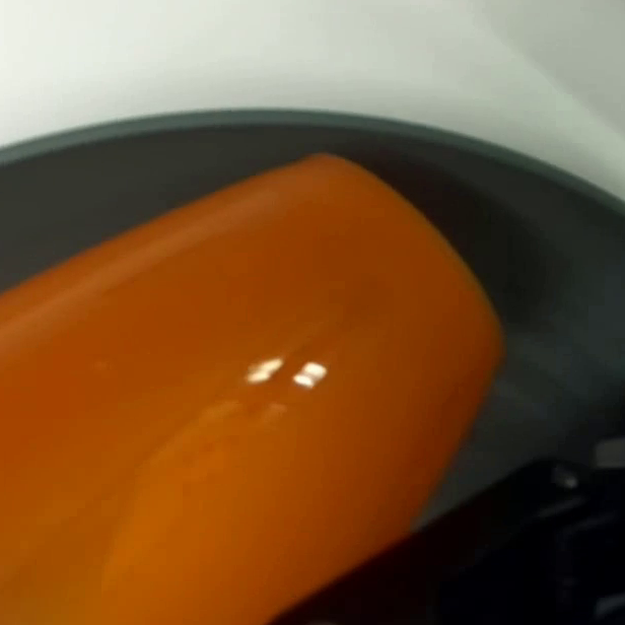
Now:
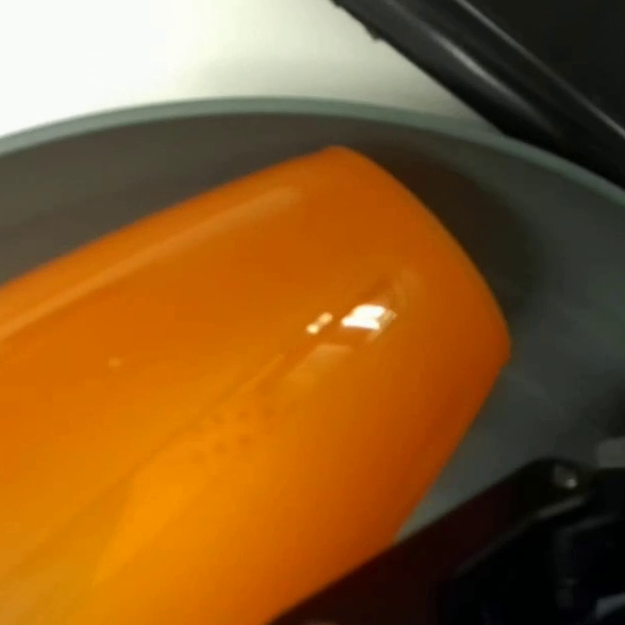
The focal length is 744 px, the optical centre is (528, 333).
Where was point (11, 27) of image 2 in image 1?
out of view
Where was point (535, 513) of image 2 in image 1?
on the gripper
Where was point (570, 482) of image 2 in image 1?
on the gripper
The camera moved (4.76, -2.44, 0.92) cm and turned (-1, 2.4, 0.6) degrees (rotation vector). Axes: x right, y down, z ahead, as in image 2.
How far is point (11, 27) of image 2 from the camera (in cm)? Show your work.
In image 1: out of view, so can't triangulate
Depth ≈ 14.8 cm
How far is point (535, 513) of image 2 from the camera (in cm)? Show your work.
In image 1: it moves with the camera, so can't triangulate
Depth ≈ 11.1 cm
